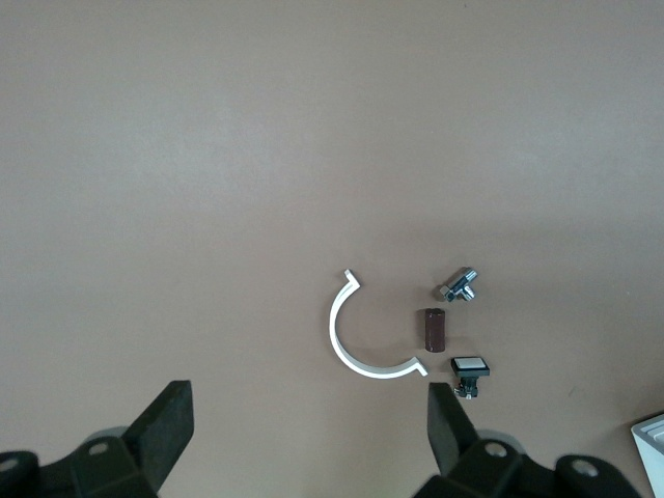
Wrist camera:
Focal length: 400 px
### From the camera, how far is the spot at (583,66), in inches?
~22.0 inches

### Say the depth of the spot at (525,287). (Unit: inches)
~24.0 inches

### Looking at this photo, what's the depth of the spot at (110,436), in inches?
~4.5 inches

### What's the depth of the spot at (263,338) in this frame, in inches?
~24.5 inches

